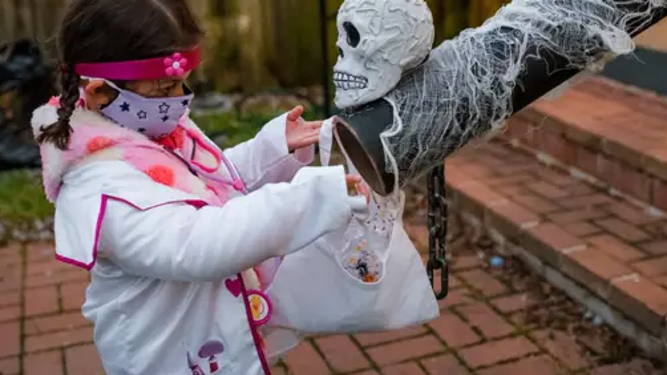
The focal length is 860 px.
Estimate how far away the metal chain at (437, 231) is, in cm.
144.1
